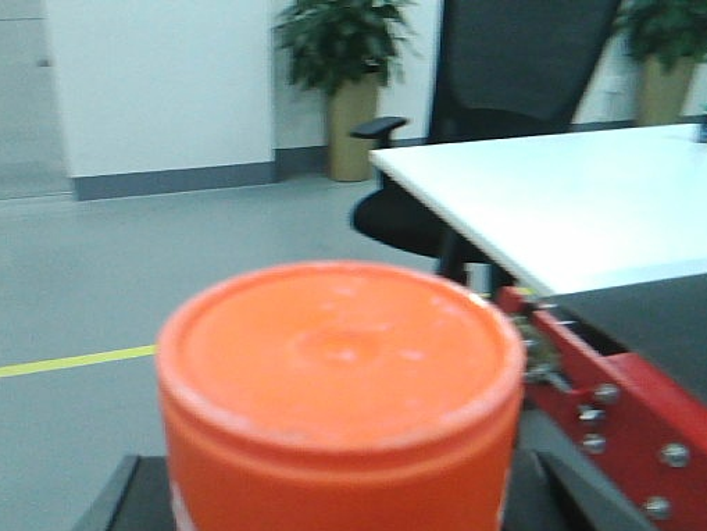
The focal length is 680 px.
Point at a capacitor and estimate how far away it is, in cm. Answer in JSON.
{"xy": [340, 403], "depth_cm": 7.5}
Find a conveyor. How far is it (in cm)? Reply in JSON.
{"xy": [703, 335], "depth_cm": 67.4}
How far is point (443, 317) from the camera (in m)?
0.09
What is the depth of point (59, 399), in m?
2.12
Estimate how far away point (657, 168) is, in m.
1.31
